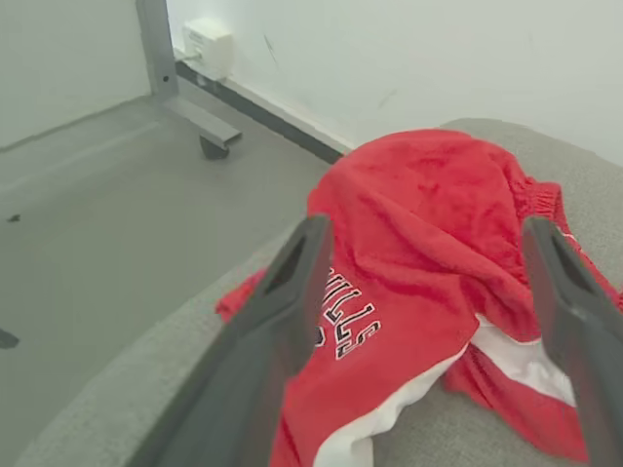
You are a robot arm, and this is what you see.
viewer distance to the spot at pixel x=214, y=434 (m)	0.066
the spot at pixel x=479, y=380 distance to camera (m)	0.214
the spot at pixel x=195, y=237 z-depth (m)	0.788
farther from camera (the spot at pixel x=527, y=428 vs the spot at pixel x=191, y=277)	spot at pixel x=191, y=277
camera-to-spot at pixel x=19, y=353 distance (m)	0.634
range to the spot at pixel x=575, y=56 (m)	0.522
